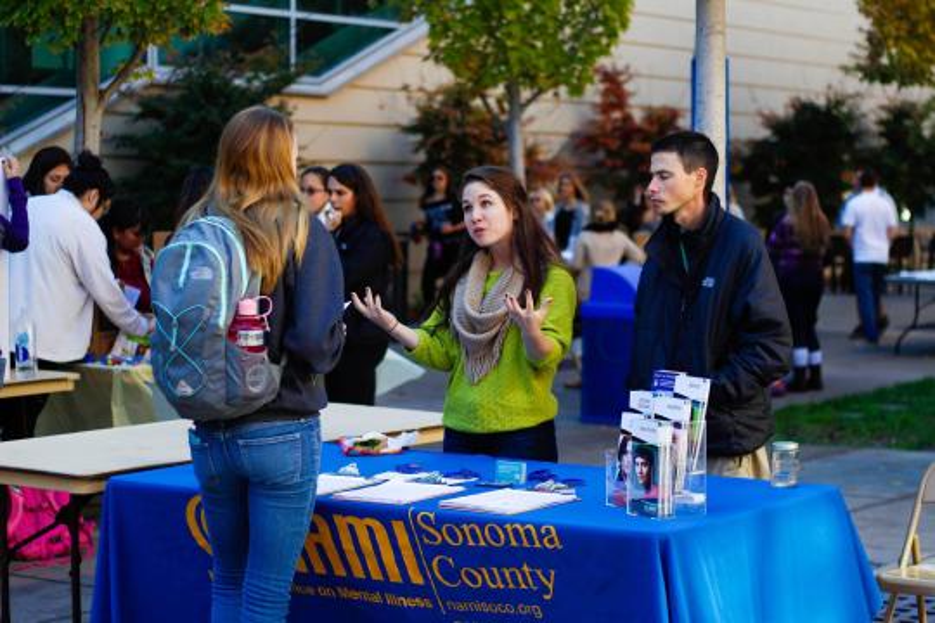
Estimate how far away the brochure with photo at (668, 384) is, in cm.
536.7
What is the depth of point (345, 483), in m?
5.840
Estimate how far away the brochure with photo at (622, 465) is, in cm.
533.0
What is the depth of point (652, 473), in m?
5.164
